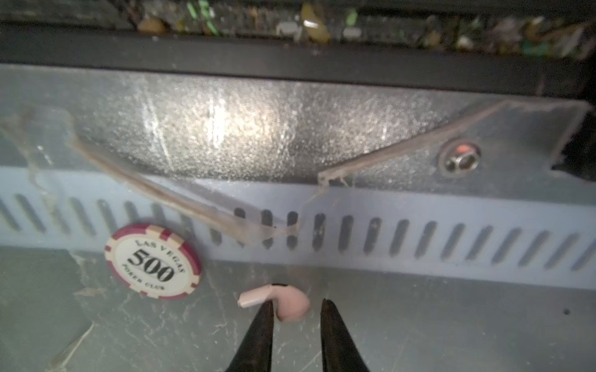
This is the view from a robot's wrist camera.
I'd like the distance from the camera to the slotted rail seen at 419,238.
84 millimetres or so.

does the spot at 465,281 sit closer to the lens than the spot at 170,77 does
(yes/no)
no

Estimate depth: the pinkish earbud seen at 283,300.
I'd estimate 100 millimetres.

